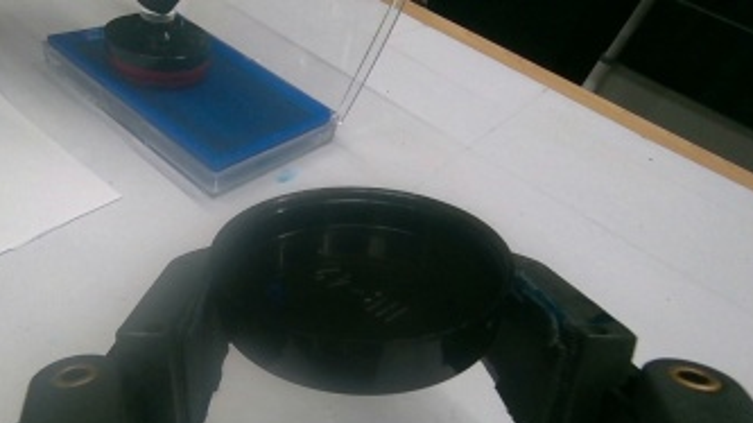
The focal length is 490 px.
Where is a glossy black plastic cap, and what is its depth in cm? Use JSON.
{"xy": [362, 272], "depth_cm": 9.2}
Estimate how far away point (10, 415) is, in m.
0.140
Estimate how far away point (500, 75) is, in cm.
38.6
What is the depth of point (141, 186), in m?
0.215
